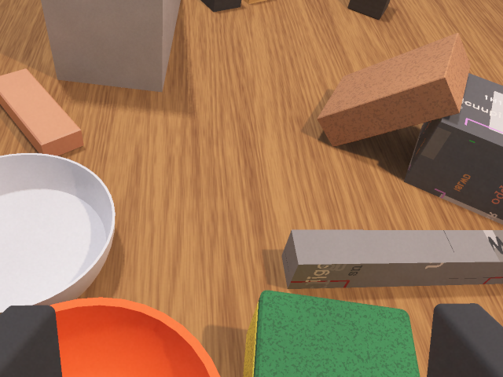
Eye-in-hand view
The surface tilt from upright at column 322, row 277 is 0°.
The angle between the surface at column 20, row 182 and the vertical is 18°.
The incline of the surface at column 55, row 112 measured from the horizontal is 0°.
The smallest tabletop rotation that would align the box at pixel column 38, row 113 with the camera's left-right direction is 48°.
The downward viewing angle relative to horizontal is 48°.
